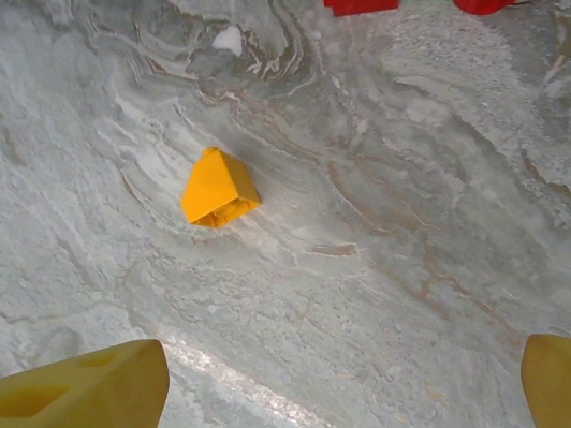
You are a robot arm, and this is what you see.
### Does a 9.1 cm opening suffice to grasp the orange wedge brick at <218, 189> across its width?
yes

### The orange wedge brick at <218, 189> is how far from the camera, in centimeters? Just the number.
21.7

